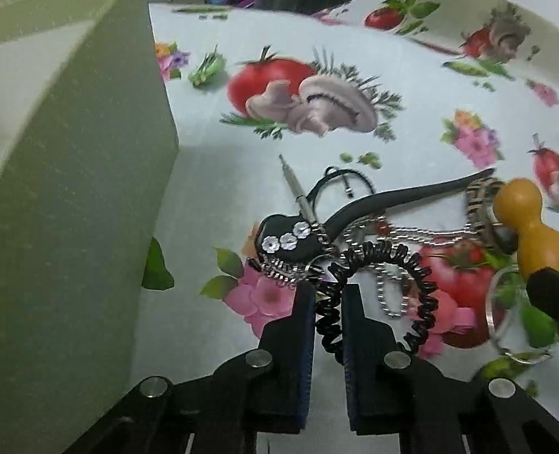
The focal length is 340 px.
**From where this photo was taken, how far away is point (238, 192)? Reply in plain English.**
Seen from the camera, point (238, 192) lies at a depth of 18 centimeters.

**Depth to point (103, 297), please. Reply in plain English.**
Point (103, 297) appears at a camera distance of 11 centimeters.

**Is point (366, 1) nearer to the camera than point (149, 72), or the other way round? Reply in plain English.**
Out of point (149, 72) and point (366, 1), closest to the camera is point (149, 72).

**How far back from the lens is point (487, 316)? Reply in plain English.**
Point (487, 316) is at a depth of 16 centimeters.

